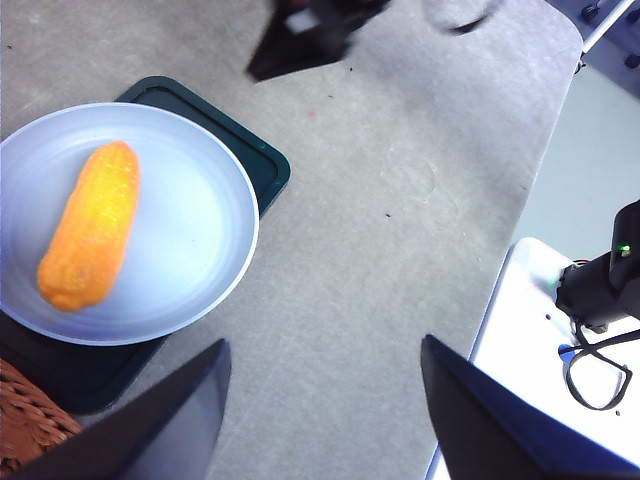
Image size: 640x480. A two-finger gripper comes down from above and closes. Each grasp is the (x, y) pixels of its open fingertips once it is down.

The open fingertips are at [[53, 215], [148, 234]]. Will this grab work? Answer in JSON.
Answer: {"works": true}

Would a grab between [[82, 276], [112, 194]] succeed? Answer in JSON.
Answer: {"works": false, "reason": "too_narrow"}

